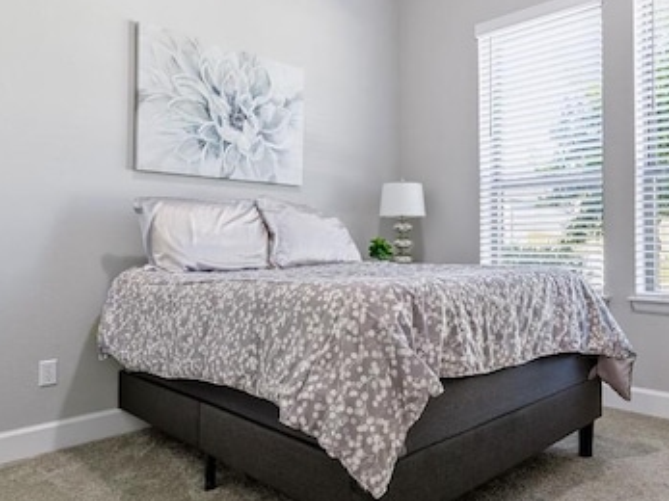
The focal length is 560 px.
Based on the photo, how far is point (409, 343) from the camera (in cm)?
150

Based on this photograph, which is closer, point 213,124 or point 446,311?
point 446,311

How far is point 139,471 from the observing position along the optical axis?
2512 mm

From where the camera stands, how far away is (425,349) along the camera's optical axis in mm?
1566

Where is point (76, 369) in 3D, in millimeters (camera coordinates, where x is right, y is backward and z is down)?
(-1184, -2918, 553)

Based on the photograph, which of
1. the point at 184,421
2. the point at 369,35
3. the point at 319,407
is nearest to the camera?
the point at 319,407

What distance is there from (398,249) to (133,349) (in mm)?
1895

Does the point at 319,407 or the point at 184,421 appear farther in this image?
the point at 184,421

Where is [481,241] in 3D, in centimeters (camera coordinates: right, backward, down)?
(101, -371, -6)

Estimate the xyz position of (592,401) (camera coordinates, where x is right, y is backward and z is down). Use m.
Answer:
(1.13, -2.31, 0.66)

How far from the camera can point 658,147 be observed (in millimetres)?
2763

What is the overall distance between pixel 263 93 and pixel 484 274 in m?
1.99

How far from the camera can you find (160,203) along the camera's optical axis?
2862 millimetres

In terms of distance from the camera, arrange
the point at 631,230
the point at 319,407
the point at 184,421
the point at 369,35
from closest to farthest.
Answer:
the point at 319,407
the point at 184,421
the point at 631,230
the point at 369,35

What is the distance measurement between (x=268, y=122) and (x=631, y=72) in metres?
2.11

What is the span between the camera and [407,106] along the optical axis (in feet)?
13.8

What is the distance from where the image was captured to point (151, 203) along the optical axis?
286 centimetres

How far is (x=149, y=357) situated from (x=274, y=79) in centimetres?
182

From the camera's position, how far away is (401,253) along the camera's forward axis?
3.92m

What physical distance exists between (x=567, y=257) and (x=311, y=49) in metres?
2.13

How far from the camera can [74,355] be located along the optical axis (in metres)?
2.91

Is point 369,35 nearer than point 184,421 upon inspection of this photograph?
No

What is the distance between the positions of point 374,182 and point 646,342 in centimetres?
214
